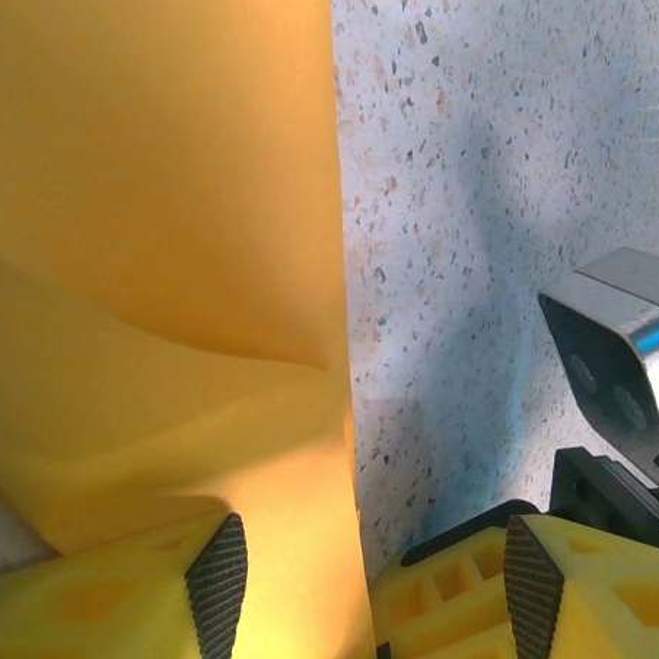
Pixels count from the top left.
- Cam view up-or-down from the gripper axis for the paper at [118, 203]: up
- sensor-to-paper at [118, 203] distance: 71 millimeters
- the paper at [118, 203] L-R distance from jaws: left: 33 millimeters
